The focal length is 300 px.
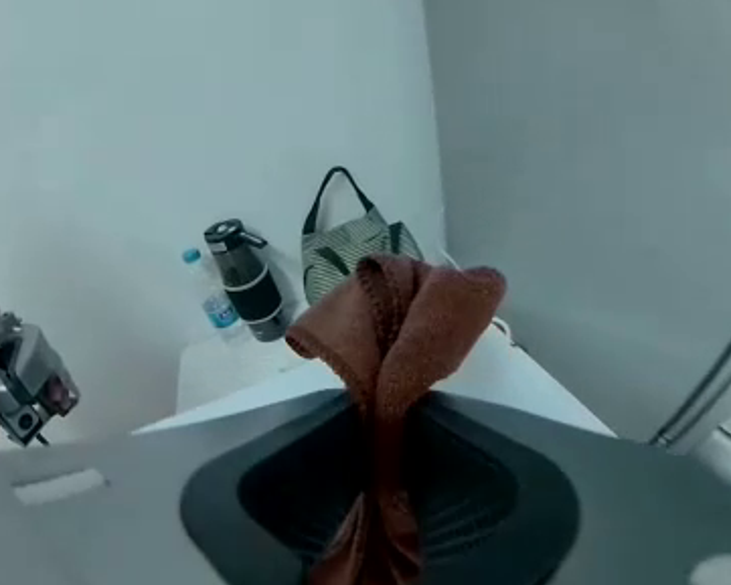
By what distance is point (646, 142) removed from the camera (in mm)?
220

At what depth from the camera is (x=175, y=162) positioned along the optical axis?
17.81 inches

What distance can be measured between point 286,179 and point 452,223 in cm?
32.9

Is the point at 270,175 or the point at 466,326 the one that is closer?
the point at 466,326

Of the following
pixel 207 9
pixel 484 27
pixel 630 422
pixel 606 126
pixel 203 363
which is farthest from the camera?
pixel 203 363

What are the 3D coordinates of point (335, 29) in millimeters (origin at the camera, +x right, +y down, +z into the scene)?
(-63, -450, 412)

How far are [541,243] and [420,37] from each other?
0.458 m

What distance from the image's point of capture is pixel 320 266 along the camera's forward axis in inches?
21.05

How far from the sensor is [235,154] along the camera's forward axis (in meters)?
0.482

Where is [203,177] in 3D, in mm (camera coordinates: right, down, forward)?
(-289, -193, 484)

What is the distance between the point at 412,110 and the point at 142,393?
917 mm

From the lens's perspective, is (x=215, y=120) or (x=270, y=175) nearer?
(x=215, y=120)

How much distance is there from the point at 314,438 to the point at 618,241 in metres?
0.413

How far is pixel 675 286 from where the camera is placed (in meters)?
0.268

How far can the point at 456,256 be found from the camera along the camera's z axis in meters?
0.603

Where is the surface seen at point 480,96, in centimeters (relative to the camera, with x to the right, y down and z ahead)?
(16.4, -27.8, 36.0)

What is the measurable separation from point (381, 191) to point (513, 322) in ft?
1.254

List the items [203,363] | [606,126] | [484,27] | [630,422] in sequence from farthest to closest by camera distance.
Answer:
1. [203,363]
2. [630,422]
3. [484,27]
4. [606,126]

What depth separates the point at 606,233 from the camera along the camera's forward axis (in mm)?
318

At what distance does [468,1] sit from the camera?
28.0 cm

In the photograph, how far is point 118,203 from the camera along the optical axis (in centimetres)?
45.1

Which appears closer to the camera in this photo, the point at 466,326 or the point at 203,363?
the point at 466,326

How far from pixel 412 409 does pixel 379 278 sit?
0.158 feet
